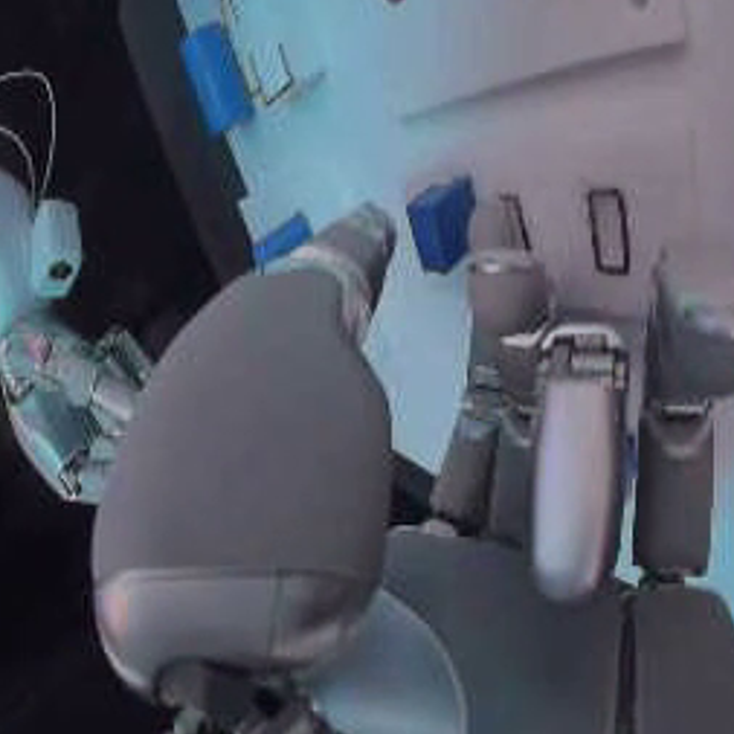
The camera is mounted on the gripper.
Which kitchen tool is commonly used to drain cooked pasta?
A colander
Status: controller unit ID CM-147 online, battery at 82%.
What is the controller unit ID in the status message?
The controller unit ID is CM-147.
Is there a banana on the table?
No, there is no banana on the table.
distance camera point 346,59
Depth: 0.156 m.
Length of the straight line joining point 233,213 and the small blue block at 439,219?
Roughly 0.338 m.
Which one is closer up, point 233,213 or point 346,94?
Point 346,94.
Does the gap between the lens and the small blue block at 439,219 exceed 0.3 m?
No.
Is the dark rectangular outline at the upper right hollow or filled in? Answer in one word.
Hollow
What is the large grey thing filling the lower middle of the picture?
It is a robotic hand with jointed fingers.
